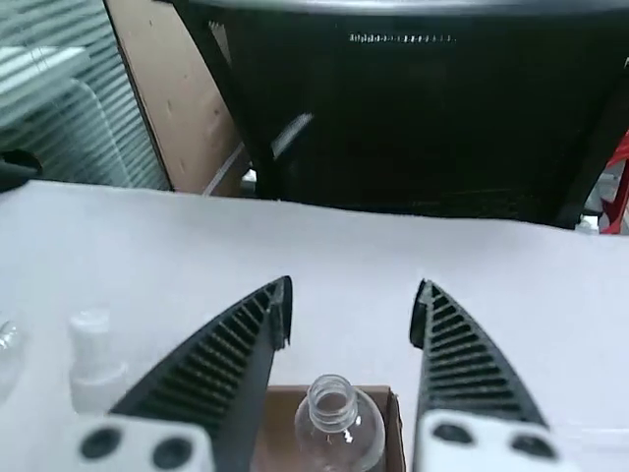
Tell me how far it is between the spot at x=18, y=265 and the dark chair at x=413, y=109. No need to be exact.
17 inches
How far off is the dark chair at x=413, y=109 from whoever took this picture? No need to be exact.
18 inches
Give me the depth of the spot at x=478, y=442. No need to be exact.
3 inches
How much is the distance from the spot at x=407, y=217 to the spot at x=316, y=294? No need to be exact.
6 inches
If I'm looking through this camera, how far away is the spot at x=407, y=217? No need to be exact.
18 inches
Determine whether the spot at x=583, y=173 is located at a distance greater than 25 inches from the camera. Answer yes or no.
no
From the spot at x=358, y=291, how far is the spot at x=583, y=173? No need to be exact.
11 inches
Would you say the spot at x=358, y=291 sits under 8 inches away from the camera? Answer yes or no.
no
